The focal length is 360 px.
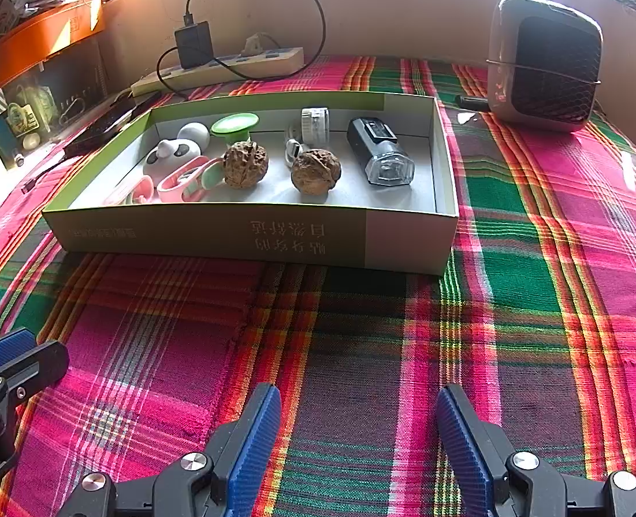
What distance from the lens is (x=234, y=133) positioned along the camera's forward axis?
0.219 meters

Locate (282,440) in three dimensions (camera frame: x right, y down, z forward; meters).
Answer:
(-0.014, 0.062, 0.111)

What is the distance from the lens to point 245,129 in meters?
0.220

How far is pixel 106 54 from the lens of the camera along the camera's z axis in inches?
19.65

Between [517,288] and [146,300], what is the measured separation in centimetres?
18.1

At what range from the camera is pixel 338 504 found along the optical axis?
0.093 metres

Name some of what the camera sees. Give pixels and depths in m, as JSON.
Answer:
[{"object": "black bike light", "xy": [380, 151], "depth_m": 0.200}, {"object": "shallow green cardboard box", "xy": [255, 237], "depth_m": 0.160}, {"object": "grey-white mouse-shaped gadget", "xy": [172, 151], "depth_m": 0.231}, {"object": "small heater", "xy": [546, 63], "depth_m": 0.230}, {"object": "black charger", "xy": [194, 45], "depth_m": 0.419}]

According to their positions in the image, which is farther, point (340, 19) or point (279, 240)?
point (340, 19)

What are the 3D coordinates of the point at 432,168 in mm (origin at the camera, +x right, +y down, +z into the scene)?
(74, -61, 222)

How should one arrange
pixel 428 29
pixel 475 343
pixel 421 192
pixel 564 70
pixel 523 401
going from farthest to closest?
pixel 428 29 > pixel 564 70 > pixel 421 192 > pixel 475 343 > pixel 523 401

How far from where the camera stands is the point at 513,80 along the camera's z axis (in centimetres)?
24.9

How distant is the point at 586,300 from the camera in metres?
0.139

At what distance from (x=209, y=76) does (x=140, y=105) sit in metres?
0.101

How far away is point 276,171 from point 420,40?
1.304 ft

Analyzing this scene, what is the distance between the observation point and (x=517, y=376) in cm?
11.7

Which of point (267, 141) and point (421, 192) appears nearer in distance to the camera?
point (421, 192)

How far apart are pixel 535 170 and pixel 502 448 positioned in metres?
0.224

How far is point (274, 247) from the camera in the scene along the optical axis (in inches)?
6.44
